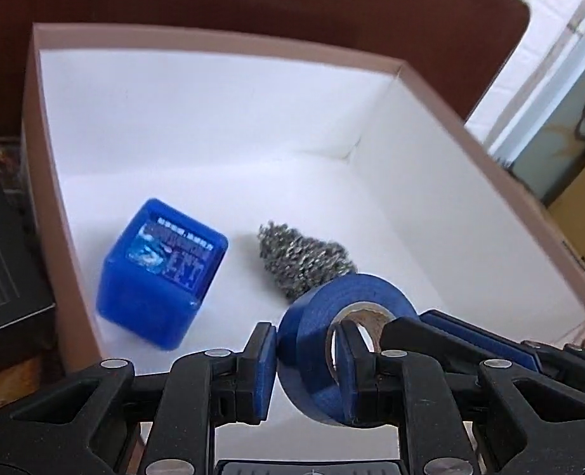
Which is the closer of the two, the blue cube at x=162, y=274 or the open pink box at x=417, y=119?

The blue cube.

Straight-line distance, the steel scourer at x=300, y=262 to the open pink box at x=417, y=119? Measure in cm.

17.0 centimeters.

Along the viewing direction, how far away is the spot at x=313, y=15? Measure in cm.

34.7 centimeters.

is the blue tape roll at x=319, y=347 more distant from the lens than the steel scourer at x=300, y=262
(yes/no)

No.

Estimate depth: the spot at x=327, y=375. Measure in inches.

5.7 inches.

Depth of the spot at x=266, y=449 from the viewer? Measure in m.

0.243 meters.

